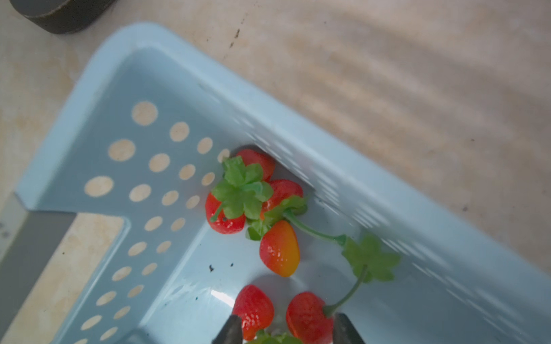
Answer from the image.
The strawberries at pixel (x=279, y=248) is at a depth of 10.7 cm.
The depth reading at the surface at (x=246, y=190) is 10.9 cm.
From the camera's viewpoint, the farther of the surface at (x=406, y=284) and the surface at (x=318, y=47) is the surface at (x=318, y=47).
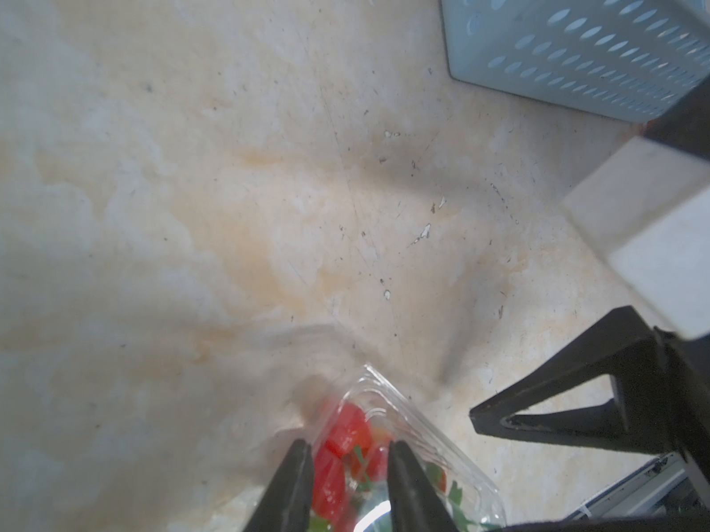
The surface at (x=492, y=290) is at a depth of 19.0 cm.
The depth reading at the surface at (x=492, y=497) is 17.9 cm.
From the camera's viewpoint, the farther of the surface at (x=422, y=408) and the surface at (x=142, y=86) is the surface at (x=422, y=408).
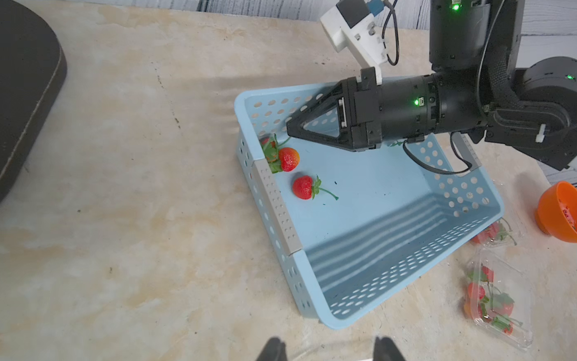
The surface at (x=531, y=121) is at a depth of 18.8 cm.
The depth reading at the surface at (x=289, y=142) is 34.5 cm.
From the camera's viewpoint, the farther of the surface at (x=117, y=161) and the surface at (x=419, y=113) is the surface at (x=117, y=161).
